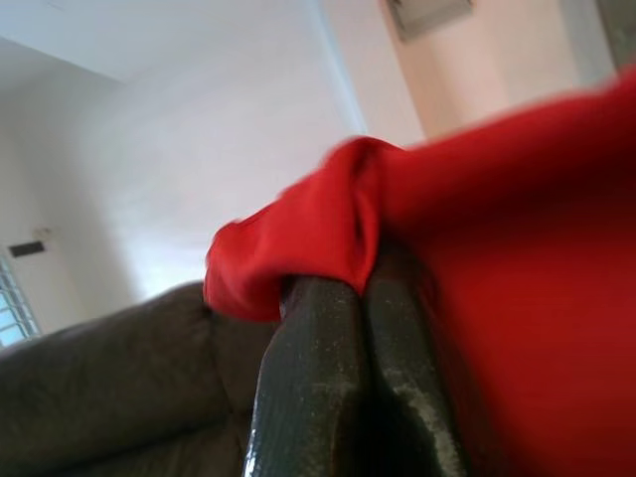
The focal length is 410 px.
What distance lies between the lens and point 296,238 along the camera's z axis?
0.078m

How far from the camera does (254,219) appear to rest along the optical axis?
102 mm

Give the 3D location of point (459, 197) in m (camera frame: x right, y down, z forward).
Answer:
(0.028, -0.008, 0.083)

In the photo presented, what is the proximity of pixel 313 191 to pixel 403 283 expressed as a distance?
27 millimetres

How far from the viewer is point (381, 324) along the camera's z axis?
0.203 feet

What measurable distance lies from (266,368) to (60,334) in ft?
2.719

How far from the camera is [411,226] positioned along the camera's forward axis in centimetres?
8.4

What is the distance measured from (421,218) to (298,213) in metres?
0.025

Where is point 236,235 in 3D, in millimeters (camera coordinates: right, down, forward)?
(-22, 0, 103)

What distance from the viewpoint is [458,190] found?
82 mm

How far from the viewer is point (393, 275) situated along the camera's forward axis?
0.070m

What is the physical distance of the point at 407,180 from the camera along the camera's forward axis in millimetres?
83

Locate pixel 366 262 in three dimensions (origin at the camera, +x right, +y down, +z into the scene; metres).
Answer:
(0.008, 0.005, 0.073)

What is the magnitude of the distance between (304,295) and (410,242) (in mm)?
29

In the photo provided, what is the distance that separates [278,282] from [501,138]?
5.2 cm

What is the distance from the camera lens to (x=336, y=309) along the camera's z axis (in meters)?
0.064

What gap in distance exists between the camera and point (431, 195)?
3.26 inches
